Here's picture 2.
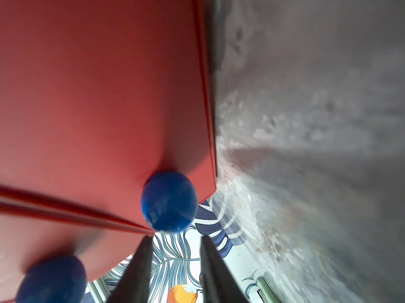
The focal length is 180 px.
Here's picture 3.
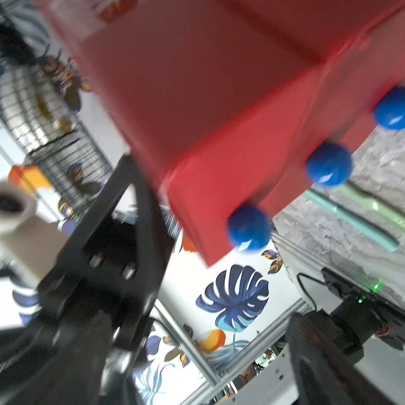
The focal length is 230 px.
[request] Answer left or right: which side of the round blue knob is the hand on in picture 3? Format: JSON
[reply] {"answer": "left"}
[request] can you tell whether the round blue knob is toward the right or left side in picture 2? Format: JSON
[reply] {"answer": "left"}
